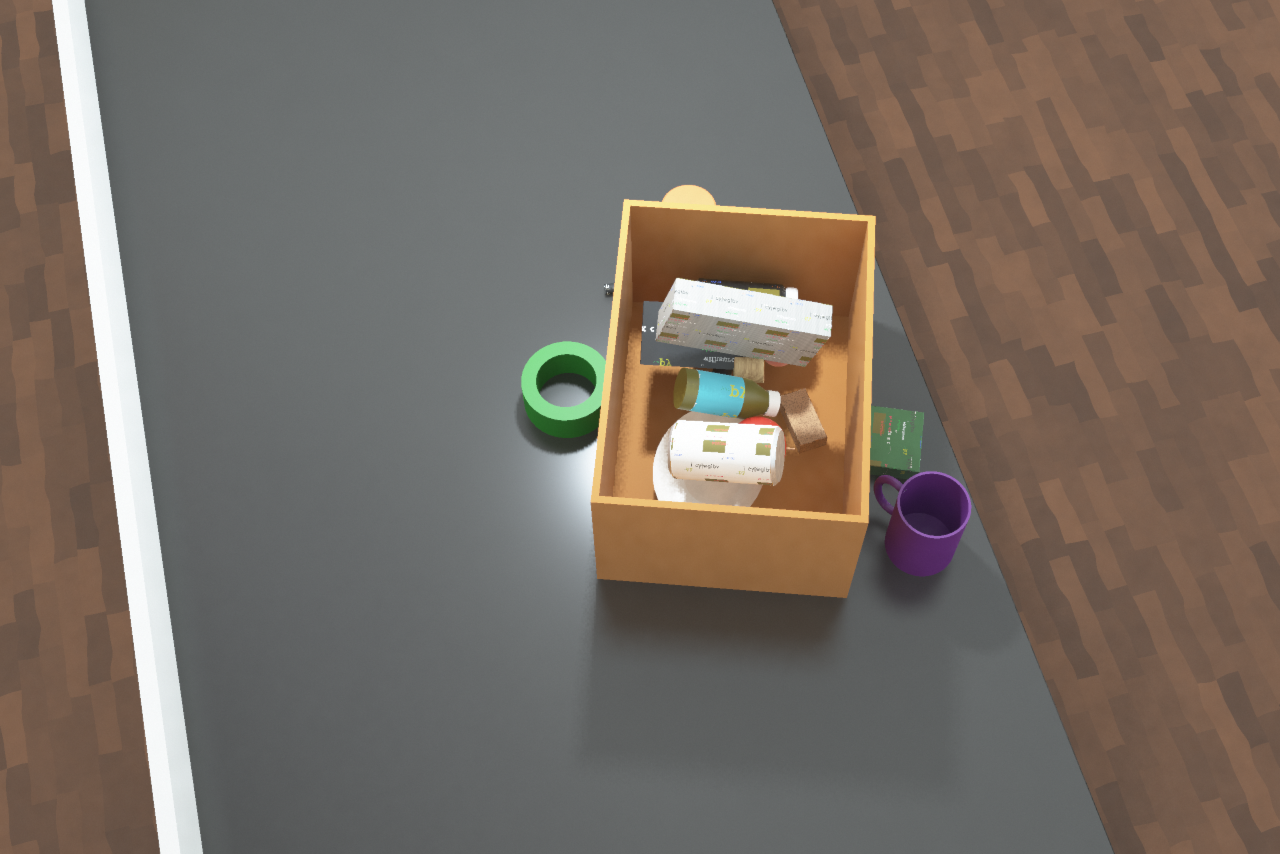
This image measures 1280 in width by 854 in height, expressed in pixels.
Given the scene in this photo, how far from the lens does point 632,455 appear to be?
6.542 feet

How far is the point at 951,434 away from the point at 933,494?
882 mm

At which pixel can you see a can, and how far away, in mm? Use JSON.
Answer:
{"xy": [726, 452], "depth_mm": 1754}

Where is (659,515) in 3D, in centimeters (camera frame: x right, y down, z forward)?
(2.1, 9.7, 174.1)

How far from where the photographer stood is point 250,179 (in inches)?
86.55

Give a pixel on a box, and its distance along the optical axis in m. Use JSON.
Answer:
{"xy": [802, 421], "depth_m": 1.988}

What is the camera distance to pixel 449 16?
233.0 centimetres

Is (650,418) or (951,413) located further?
(951,413)

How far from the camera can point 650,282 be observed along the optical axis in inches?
80.78

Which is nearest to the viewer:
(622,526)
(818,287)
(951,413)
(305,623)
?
(622,526)

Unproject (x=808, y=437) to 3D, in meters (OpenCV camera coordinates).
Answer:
(0.209, 0.013, 1.978)

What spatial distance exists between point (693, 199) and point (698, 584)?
19.71 inches

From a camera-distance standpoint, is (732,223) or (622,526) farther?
(732,223)

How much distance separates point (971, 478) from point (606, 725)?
1.101 metres

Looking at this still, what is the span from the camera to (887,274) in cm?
291.3

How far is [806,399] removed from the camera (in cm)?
200.2

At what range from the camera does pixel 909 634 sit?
1.885 meters

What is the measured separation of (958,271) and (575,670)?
1361 mm

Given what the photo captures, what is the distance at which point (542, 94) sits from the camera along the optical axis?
2262 millimetres
